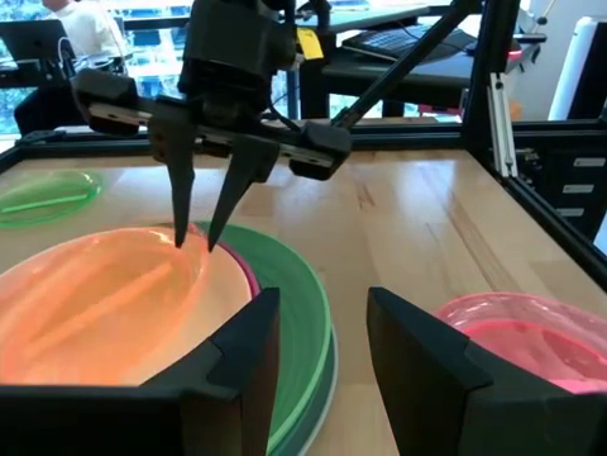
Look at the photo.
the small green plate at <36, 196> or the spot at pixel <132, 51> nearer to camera The small green plate at <36, 196>
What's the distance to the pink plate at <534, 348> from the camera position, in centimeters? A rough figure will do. Around 30 cm
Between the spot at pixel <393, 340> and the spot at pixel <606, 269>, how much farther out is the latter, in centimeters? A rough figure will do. Around 29 cm
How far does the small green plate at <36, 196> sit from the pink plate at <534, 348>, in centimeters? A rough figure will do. Around 57 cm
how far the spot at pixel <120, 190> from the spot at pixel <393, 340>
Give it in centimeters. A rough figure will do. Around 52 cm
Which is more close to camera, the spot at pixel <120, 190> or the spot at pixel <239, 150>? The spot at pixel <239, 150>
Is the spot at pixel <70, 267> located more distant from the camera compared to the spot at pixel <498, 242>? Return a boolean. False
